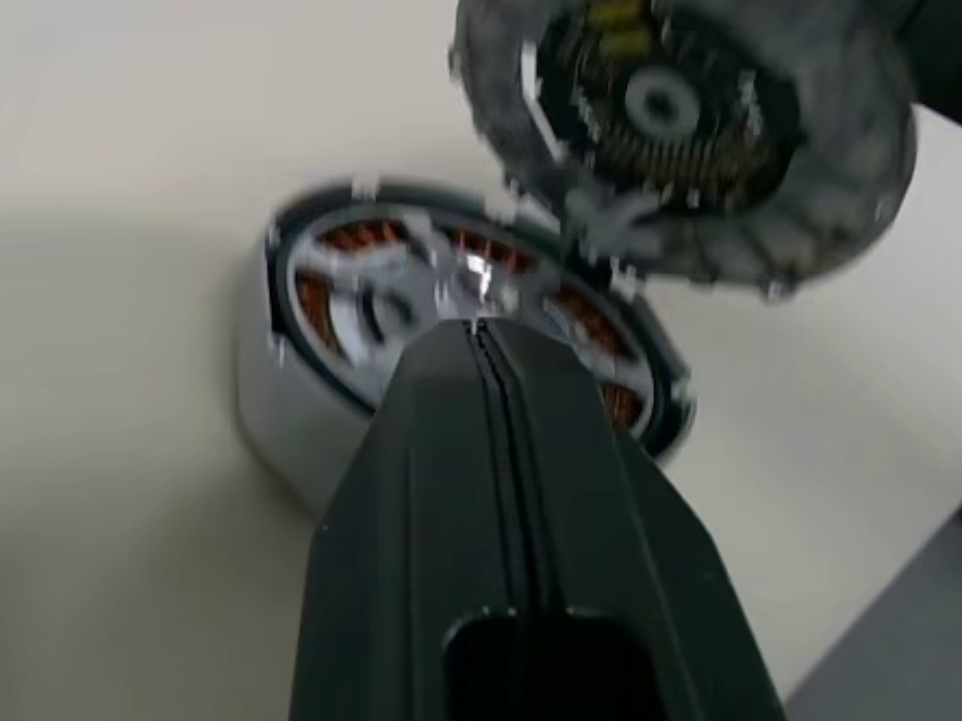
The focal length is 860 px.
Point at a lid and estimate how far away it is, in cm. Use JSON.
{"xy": [680, 79], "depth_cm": 13.4}
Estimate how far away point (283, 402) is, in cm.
14.4
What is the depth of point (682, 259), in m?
0.16
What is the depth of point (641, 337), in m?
0.16
